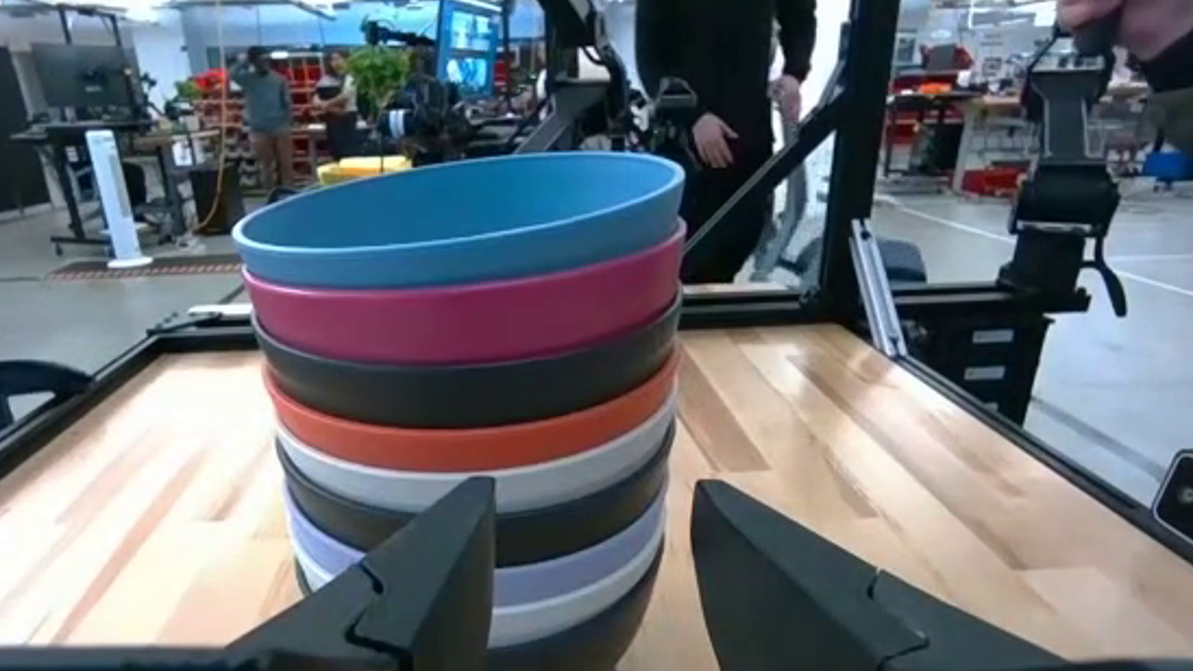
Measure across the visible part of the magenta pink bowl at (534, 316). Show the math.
True span ≈ 12.3 cm
Edge pixels: (265, 328), (678, 282)
Apparent span = sqrt((678 - 265)^2 + (328 - 282)^2) = 416 px
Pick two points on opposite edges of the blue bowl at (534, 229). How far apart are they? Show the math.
True span ≈ 13.0 cm
Edge pixels: (237, 249), (680, 197)
Apparent span = sqrt((680 - 237)^2 + (249 - 197)^2) = 446 px
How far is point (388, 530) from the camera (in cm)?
20.9
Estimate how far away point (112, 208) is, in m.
4.688
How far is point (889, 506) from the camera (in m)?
0.436
